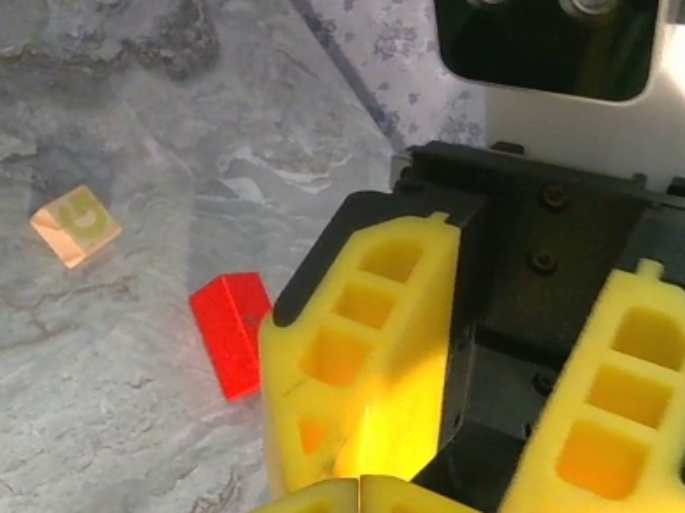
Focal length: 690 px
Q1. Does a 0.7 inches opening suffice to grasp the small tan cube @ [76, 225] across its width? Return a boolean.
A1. false

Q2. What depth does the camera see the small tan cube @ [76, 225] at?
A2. 12.6 inches

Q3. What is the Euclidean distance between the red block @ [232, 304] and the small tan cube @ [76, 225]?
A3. 3.3 inches

